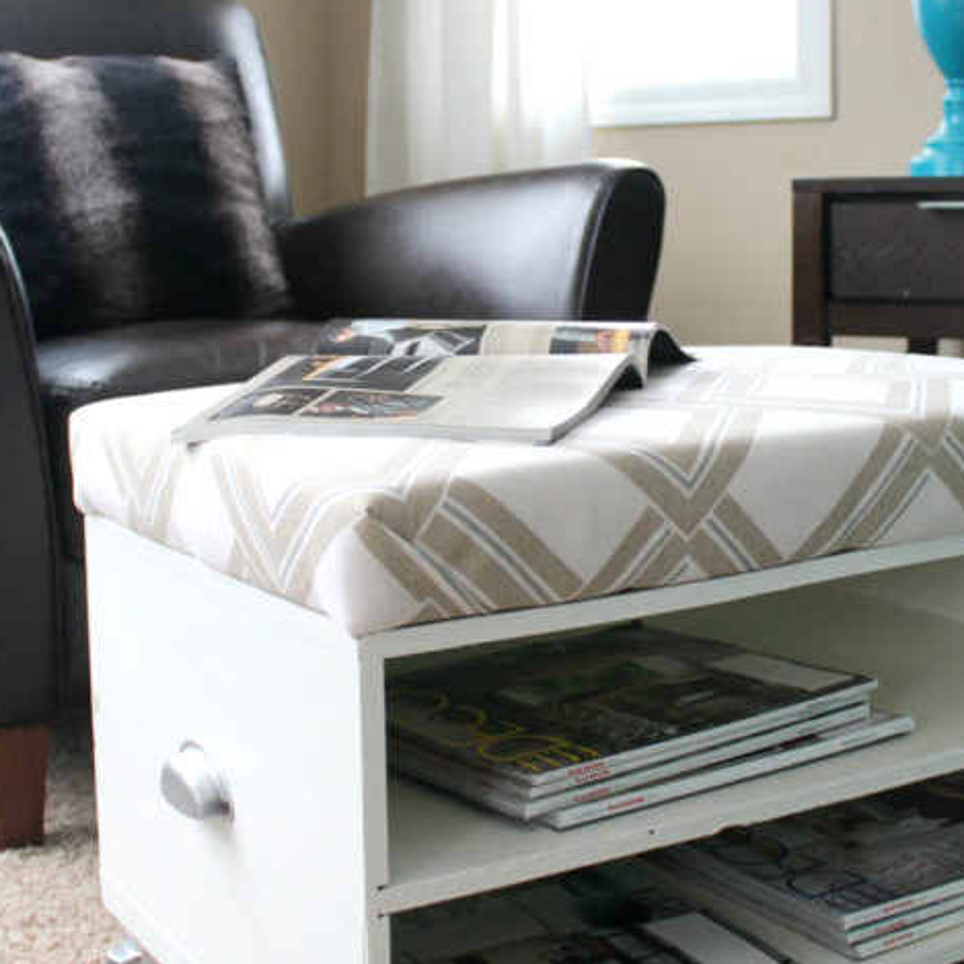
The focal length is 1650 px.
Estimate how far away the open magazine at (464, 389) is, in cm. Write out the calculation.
Edges: (176, 434), (691, 360)
Physical span ≈ 31.4 cm
Span in pixels = √((691 - 176)² + (434 - 360)²) = 520 px
Depth = focal length · physical span / span in pixels = 1650 · 31.4 / 520 = 99.6 cm
